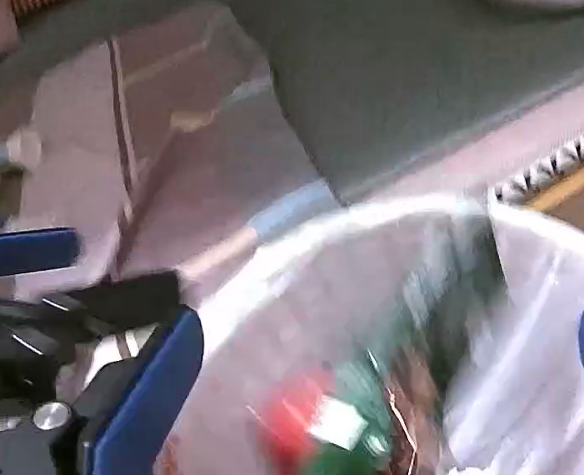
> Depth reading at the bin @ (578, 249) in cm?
25.5
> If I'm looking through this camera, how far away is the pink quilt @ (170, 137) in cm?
54.4
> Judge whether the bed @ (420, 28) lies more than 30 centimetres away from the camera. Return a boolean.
True
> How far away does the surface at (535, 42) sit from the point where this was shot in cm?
52.1
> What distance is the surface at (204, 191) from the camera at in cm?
47.9
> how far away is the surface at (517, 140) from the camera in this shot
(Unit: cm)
43.9
